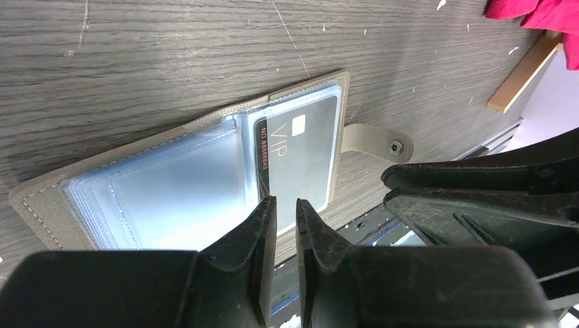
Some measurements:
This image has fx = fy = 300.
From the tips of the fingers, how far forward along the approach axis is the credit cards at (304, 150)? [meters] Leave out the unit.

0.034

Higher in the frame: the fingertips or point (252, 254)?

the fingertips

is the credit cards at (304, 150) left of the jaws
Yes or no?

no

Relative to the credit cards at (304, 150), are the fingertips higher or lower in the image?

lower

